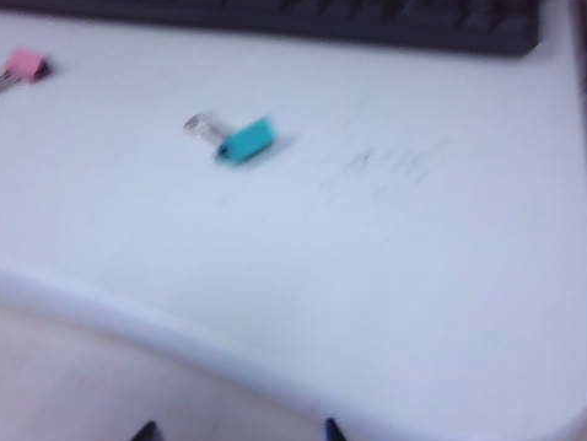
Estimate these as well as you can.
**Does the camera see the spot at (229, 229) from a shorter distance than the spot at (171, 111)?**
Yes.

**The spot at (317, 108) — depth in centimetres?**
29.0

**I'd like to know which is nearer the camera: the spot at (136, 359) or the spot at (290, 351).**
spot at (290, 351)

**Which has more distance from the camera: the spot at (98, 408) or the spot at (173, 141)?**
spot at (173, 141)

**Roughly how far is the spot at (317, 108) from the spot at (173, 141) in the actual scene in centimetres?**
7.6

